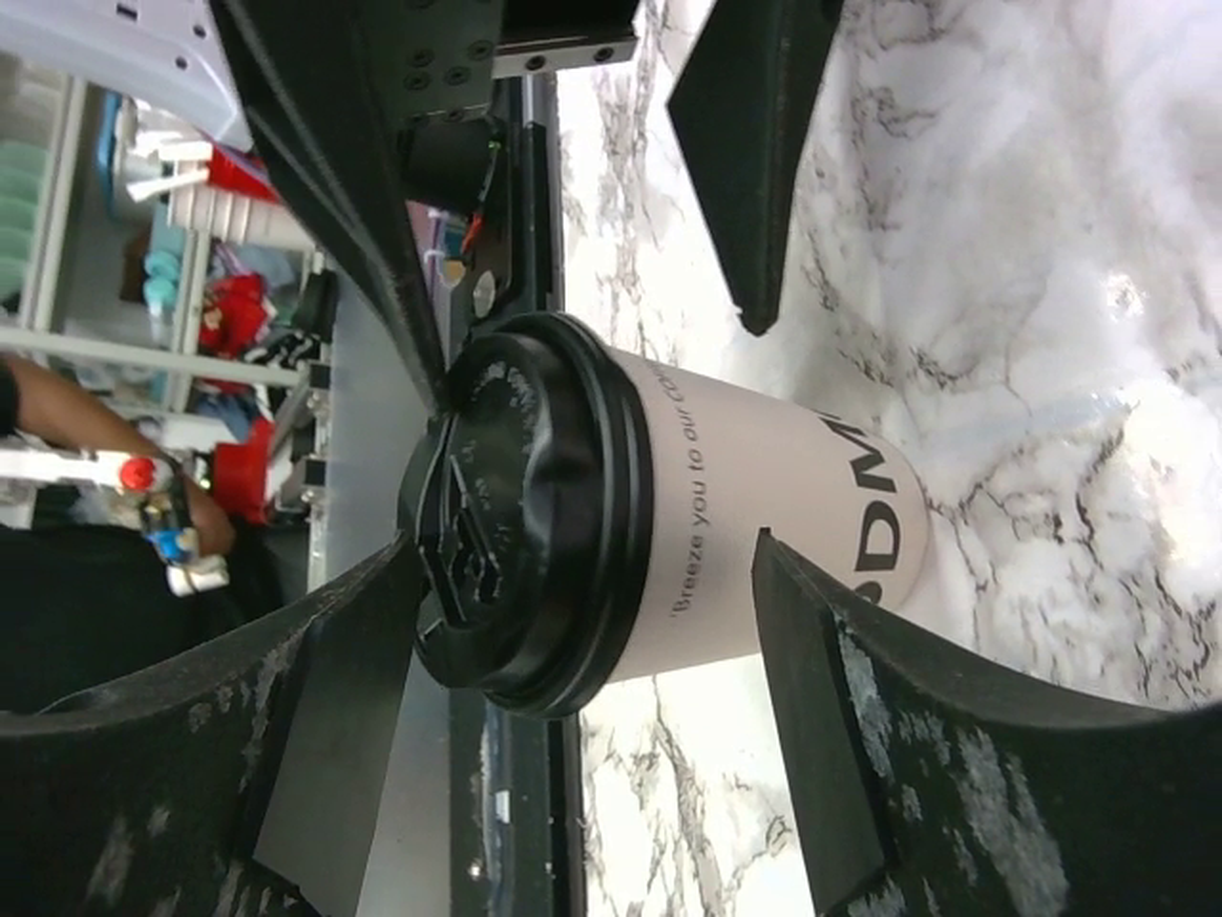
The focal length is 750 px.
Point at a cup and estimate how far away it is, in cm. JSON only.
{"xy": [592, 491], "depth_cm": 13.7}
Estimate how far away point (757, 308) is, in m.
0.200
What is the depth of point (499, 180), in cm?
47.1
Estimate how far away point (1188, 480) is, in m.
0.155
